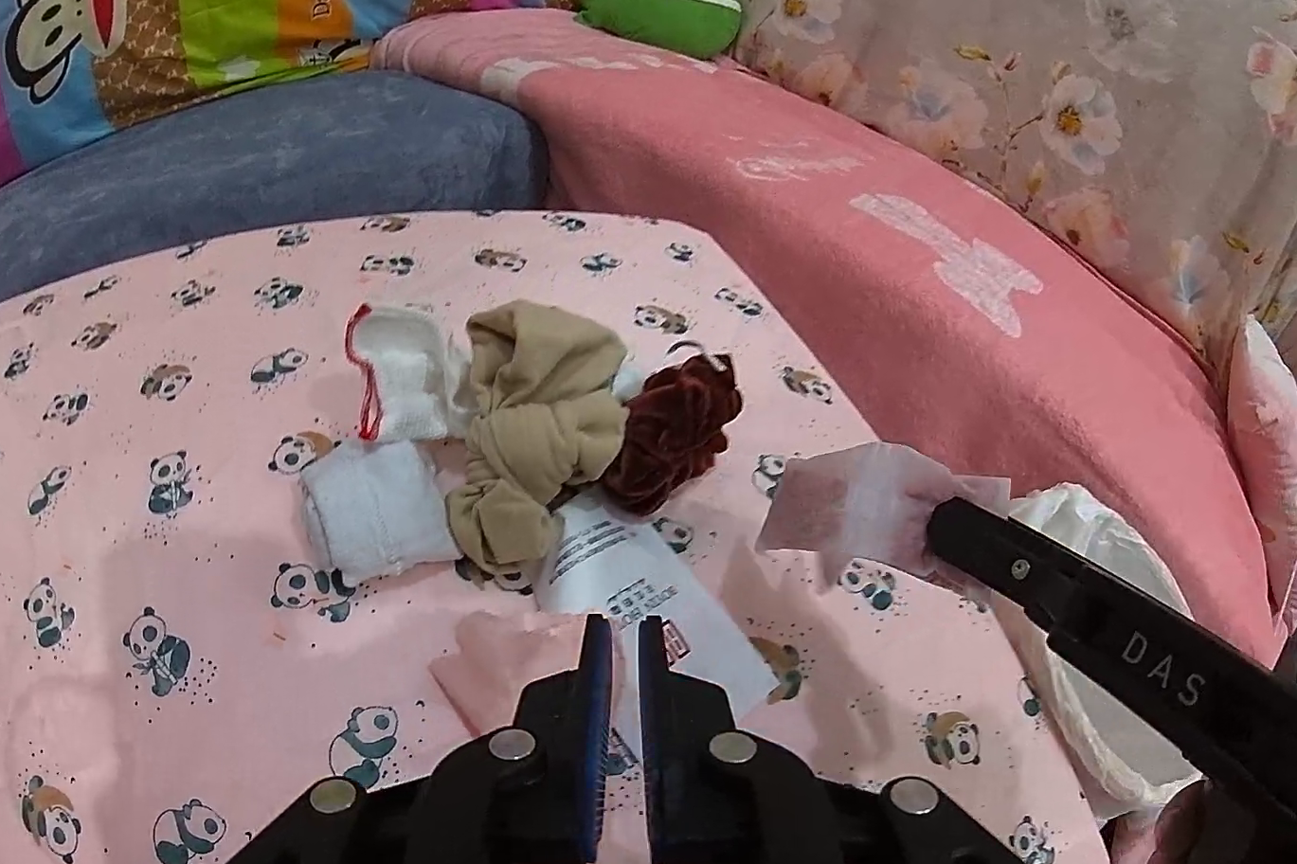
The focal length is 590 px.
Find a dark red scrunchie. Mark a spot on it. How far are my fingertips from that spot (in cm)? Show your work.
Where the fingertips would meet: pixel (629, 637), depth ≈ 13.1 cm
Dark red scrunchie: pixel (672, 442), depth ≈ 22.3 cm
Forward = object depth − fingertip depth = 22.3 − 13.1 = 9.2 cm
Right of the fingertips ≈ 1.6 cm
Down from the fingertips ≈ -5.1 cm
Straight-line distance = √(forward² + right² + down²) = √(9.2² + 1.6² + (-5.1)²) = 10.6 cm
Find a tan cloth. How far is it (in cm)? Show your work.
Position in the image: (546, 430)
Edges: (524, 560), (554, 308)
Size in pixels = √((554 − 524)² + (560 − 308)²) = 254 px
Real size ≈ 9.2 cm
Depth = focal length × real size ÷ size in pixels = 590 × 9.2 ÷ 254 = 21.4 cm
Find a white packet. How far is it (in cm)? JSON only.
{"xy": [614, 567], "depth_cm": 21.7}
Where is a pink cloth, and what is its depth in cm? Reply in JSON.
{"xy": [977, 344], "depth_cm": 41.6}
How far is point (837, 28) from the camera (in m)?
0.817
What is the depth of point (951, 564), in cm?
14.9
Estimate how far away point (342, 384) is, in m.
0.263
